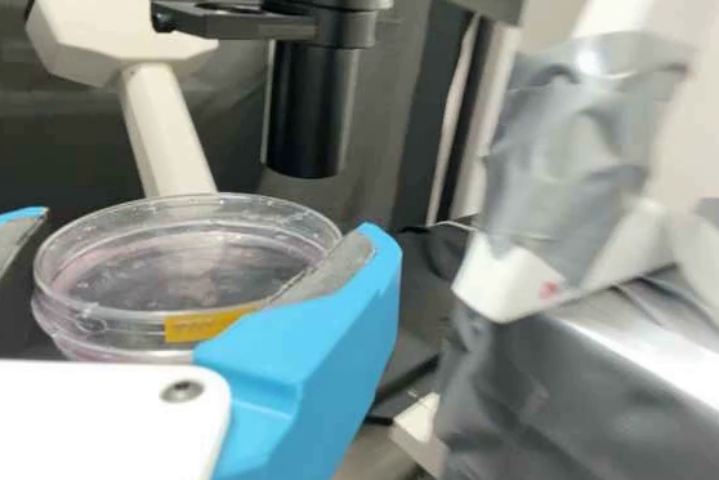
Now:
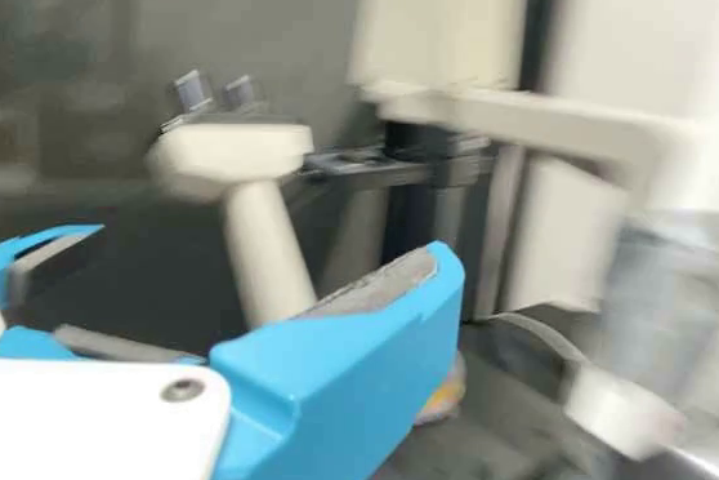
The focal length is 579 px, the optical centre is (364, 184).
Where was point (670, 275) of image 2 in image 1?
[555, 116]
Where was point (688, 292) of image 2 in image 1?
[576, 137]
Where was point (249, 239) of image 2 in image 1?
[138, 119]
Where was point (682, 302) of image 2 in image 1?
[568, 149]
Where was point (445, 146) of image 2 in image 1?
out of view
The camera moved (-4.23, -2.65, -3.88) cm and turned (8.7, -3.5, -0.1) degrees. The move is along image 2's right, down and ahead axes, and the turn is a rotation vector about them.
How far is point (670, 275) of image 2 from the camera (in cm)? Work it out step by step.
Match in image 1: (555, 116)
Lens distortion: small
Corrected for the turn = (555, 116) rotated by (-8.7, 3.5, 0.1) degrees = (594, 204)
Shift in x = 594 - 670 = -76 px
Pixels from centre = 594 - 364 = 230 px
Depth = (focal length * move right - pixels from centre * move ahead) / shift = (579 * (-4.23) - 230 * (-3.88)) / (-76) = (-2449.17 - (-892.4)) / (-76) = -1556.77 / (-76) = 20.5 cm
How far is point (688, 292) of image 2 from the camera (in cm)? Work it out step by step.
Match in image 1: (576, 137)
Lens distortion: small
Corrected for the turn = (576, 137) rotated by (-8.7, 3.5, 0.1) degrees = (617, 225)
Shift in x = 617 - 688 = -71 px
Pixels from centre = 617 - 364 = 253 px
Depth = (focal length * move right - pixels from centre * move ahead) / shift = (579 * (-4.23) - 253 * (-3.88)) / (-71) = (-2449.17 - (-981.64)) / (-71) = -1467.53 / (-71) = 20.7 cm
